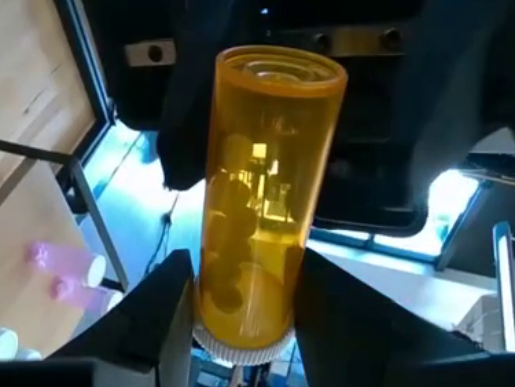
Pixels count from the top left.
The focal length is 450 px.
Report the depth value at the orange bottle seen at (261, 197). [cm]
8.6 centimeters
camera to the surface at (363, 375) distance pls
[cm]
6.9 centimeters
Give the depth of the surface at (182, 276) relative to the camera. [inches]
3.4 inches
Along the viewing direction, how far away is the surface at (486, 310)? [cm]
416.2 centimeters
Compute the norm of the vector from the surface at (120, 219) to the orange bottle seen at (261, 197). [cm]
270.0 centimeters
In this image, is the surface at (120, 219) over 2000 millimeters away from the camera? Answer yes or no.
Yes
